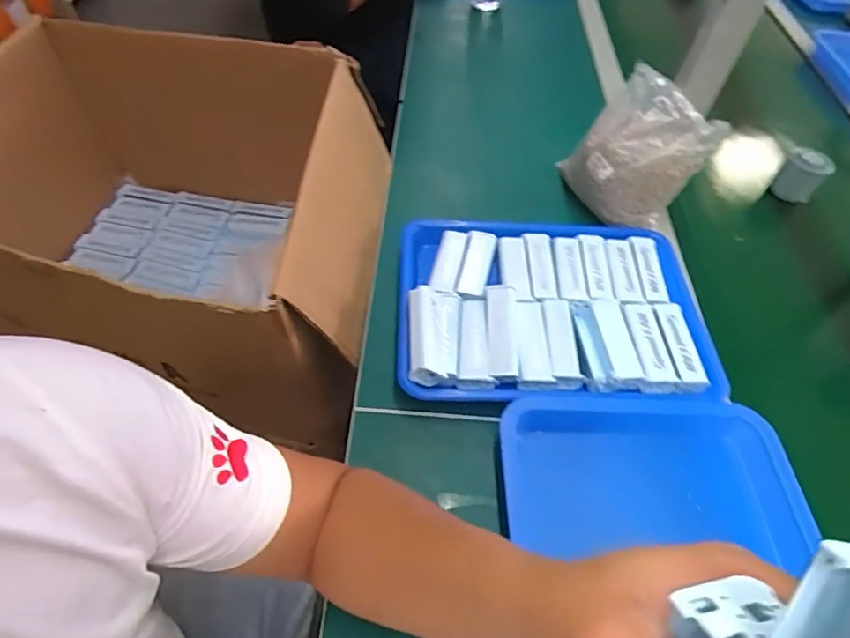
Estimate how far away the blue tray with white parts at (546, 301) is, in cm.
60.5
